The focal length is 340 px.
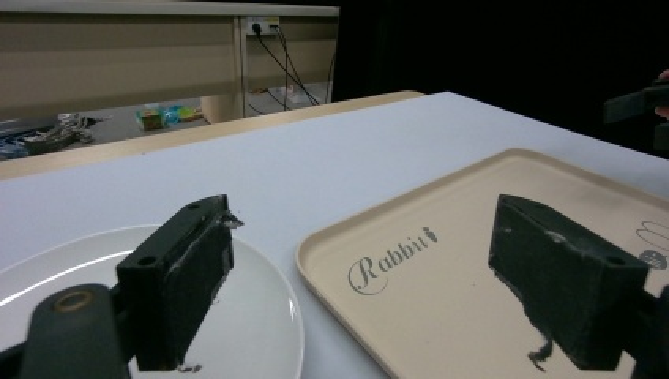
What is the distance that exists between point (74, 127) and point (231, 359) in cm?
214.8

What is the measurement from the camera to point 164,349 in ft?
0.21

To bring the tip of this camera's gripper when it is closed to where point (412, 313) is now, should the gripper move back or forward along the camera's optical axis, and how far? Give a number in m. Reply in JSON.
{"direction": "forward", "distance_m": 0.117}

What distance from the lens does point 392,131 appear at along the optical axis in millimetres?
513

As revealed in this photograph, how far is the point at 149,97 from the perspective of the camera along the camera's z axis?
1199 mm

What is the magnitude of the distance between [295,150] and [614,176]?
430 mm

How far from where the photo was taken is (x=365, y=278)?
25.3 cm

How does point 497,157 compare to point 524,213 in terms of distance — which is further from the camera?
point 497,157

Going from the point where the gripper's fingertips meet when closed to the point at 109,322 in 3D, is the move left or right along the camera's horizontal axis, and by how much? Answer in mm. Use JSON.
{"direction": "left", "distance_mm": 45}

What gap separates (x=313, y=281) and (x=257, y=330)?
0.05 meters

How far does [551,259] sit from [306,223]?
242mm

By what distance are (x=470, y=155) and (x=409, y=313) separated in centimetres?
30.4

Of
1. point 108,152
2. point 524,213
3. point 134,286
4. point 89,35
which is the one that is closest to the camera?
point 134,286

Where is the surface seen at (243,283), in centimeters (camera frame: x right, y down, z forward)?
(-6.3, 6.5, 23.9)

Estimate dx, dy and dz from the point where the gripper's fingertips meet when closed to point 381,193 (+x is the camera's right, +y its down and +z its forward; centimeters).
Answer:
(3.9, -0.4, 24.6)

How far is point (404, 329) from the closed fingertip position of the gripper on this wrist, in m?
0.14

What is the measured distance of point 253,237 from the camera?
0.923 ft

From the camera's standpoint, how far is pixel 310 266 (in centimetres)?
25.8

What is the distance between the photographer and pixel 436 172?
41.5 centimetres

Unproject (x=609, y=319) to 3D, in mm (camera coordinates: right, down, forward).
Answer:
(52, 24, 64)

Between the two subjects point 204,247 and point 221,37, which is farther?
point 221,37

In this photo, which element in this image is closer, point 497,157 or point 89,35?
point 497,157

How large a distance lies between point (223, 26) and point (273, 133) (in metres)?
0.98

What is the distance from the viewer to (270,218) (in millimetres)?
304

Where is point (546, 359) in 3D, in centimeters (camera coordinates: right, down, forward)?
(13.2, 10.6, 21.2)

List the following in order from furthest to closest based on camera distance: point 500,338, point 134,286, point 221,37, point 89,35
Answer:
point 221,37
point 89,35
point 500,338
point 134,286

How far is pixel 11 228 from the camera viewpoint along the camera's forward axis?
0.857 feet
